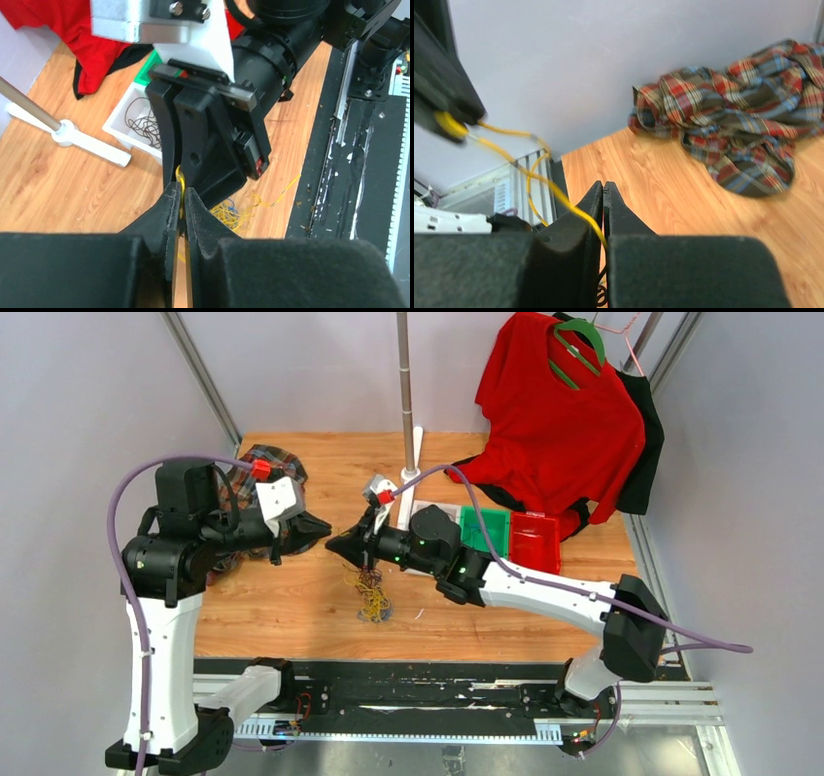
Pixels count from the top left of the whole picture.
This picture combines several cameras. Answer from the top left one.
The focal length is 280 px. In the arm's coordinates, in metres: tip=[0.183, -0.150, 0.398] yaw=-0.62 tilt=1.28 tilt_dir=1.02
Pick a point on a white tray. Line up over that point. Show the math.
White tray: at (119, 124)
Where the gripper would land: (231, 250)
Error right in the picture: about -0.211 m
Error up in the picture: about 0.242 m
Picture right, in the arm's axes = (cos(yaw), sin(yaw)) = (cos(-0.62), sin(-0.62)) = (0.814, -0.581)
Picture up, in the arm's axes = (-sin(yaw), cos(yaw)) = (0.581, 0.814)
Move = error right * picture right + error up * picture up = -0.211 * (0.814, -0.581) + 0.242 * (0.581, 0.814) = (-0.031, 0.320) m
New position = tip + move = (0.183, -0.150) + (-0.031, 0.320) = (0.152, 0.170) m
Length of the move = sqrt((-0.031)^2 + 0.320^2) = 0.321 m
Lined up before the move (within 0.02 m)? 0.321 >= 0.02, so no
